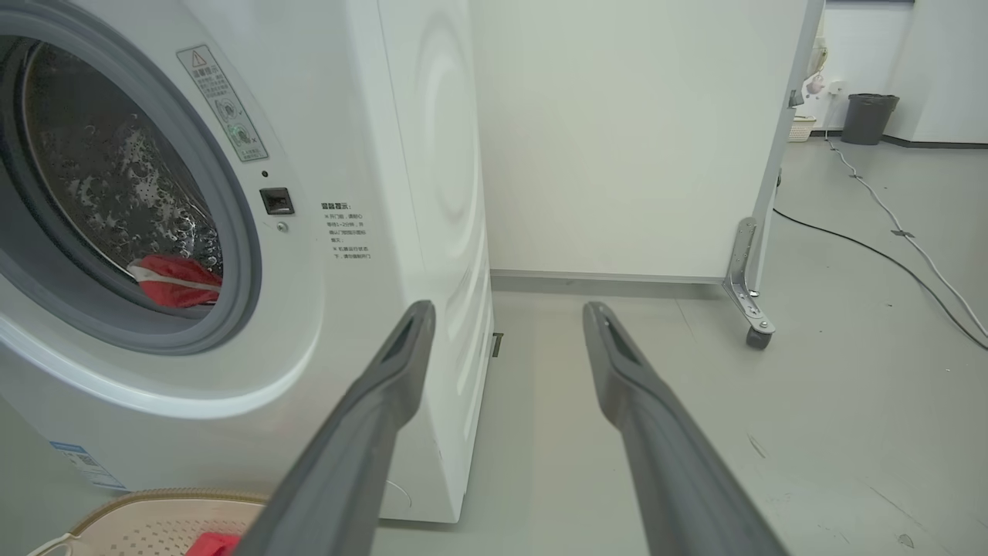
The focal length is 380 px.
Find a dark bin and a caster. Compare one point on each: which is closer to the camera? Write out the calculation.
Dark bin: pixel (869, 110), depth ~ 217.8 cm
Caster: pixel (759, 338), depth ~ 74.3 cm
Compare the depths: 74.3 < 217.8
Answer: caster
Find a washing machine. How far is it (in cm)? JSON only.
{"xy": [241, 140], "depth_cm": 26.0}
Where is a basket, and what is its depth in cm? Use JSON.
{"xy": [152, 522], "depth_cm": 41.2}
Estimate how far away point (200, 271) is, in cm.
46.0
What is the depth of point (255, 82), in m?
0.225
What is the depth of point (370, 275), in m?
0.287
